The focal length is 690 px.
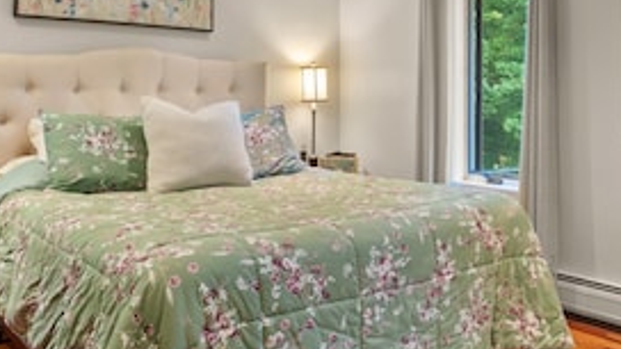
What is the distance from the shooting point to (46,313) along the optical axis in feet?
7.54

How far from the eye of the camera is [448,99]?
403cm

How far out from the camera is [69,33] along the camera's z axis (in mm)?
3803

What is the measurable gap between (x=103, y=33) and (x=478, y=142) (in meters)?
2.26

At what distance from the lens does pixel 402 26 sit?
4.32 m

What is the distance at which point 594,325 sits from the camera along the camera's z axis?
3.35m

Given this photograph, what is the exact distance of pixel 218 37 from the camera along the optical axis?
14.0 feet

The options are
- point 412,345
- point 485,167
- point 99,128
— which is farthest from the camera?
point 485,167

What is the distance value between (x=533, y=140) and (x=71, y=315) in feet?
7.50

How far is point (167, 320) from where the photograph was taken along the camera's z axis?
1818mm

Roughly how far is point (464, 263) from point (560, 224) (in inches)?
50.1

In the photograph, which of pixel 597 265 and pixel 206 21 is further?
pixel 206 21

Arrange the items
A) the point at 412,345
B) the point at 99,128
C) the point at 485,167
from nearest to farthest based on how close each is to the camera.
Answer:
the point at 412,345 < the point at 99,128 < the point at 485,167

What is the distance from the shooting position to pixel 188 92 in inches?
160

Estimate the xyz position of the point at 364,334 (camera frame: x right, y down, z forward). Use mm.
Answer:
(178, 487, 2207)

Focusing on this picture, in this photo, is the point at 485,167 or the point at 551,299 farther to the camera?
the point at 485,167

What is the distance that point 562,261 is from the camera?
353 centimetres

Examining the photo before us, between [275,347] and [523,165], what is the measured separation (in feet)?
6.42

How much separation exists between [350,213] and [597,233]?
5.35 feet

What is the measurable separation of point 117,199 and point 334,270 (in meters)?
1.10

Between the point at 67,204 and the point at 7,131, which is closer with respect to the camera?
the point at 67,204

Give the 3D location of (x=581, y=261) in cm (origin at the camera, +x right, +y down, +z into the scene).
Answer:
(139, 45, 345)

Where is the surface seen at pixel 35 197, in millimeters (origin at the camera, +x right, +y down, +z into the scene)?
(-1041, 71, 2871)
